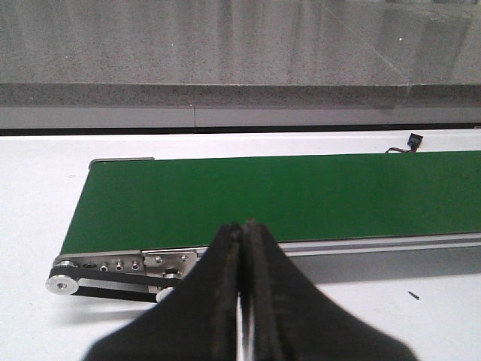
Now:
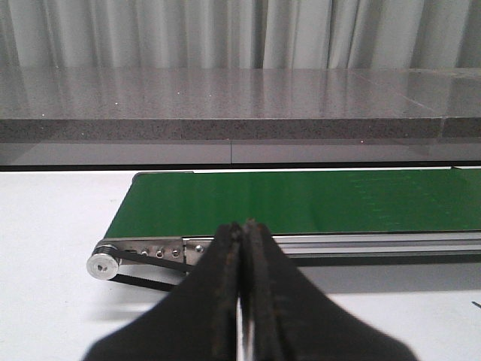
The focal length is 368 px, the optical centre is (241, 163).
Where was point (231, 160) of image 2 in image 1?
[194, 124]
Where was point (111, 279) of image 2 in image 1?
[72, 294]
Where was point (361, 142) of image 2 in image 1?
[327, 107]
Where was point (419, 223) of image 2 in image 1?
[369, 227]
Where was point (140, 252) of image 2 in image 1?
[100, 266]
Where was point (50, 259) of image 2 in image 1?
[11, 252]
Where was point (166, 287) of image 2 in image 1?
[128, 295]
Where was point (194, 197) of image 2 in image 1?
[154, 193]
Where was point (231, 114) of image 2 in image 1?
[194, 77]
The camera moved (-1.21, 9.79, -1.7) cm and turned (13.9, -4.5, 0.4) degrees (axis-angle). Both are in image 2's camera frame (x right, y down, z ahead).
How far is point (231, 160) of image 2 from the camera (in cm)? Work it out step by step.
In image 1: (194, 124)
Lens distortion: small
With the camera's turn undone = (194, 124) rotated by (-13.9, 4.5, -0.4) degrees = (223, 214)
Disparity in y = 214 - 160 = 54 px
Pixels from centre = 214 - 163 = 51 px
Depth = (focal length * move down - pixels from centre * move ahead) / disparity = (368 * 9.79 - 51 * (-1.7)) / 54 = (3602.72 - (-86.7)) / 54 = 3689.42 / 54 = 68.3 cm
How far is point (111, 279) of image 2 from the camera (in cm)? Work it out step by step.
In image 1: (72, 294)
Lens distortion: small
With the camera's turn undone = (72, 294) rotated by (-13.9, 4.5, -0.4) degrees = (88, 401)
Disparity in y = 401 - 279 = 122 px
Pixels from centre = 401 - 163 = 238 px
Depth = (focal length * move down - pixels from centre * move ahead) / disparity = (368 * 9.79 - 238 * (-1.7)) / 122 = (3602.72 - (-404.6)) / 122 = 4007.32 / 122 = 32.8 cm
